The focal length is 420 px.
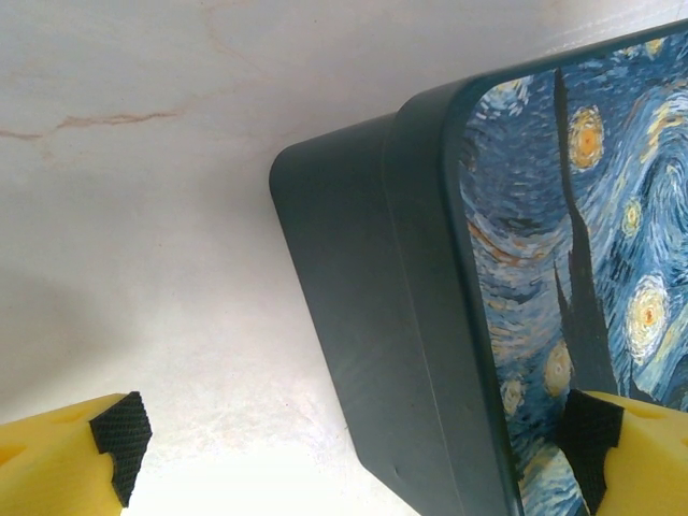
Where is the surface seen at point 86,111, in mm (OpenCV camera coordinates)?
(-61, -34, 99)

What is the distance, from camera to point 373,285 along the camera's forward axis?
0.315 ft

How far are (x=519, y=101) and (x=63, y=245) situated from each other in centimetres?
10.3

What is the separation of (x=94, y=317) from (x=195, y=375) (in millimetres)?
31

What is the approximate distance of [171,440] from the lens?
4.58 inches

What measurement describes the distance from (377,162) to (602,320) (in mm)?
67

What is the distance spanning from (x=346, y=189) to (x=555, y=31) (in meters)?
0.162

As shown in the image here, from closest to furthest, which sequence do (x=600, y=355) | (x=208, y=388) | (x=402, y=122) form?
(x=402, y=122) < (x=600, y=355) < (x=208, y=388)

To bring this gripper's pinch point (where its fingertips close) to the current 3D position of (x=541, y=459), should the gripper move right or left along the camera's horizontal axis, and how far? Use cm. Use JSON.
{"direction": "right", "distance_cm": 4.1}

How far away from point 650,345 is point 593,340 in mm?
31

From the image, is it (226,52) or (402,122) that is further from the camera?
(226,52)

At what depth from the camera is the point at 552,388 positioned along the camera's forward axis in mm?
90

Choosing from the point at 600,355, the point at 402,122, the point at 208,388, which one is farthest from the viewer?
the point at 208,388

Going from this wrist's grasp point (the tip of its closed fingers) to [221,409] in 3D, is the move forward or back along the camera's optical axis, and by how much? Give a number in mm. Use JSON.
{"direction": "forward", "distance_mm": 30}

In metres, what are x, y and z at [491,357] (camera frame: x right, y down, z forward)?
(0.027, 0.018, 0.077)

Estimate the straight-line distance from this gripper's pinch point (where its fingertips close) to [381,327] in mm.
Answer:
21

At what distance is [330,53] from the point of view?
0.430 ft

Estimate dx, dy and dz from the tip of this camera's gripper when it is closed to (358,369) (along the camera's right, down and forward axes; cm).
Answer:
(0.2, -0.3, 2.7)

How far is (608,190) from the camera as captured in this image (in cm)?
9.4

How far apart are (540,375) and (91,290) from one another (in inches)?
4.12

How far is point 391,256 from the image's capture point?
0.282ft

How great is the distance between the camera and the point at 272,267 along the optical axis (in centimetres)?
12.8

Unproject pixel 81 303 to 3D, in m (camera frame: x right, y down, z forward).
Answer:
(-0.064, 0.011, 0.102)

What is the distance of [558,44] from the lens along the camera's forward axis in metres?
0.192

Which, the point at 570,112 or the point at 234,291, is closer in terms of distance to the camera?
the point at 570,112

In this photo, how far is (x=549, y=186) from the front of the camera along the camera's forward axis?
0.083m
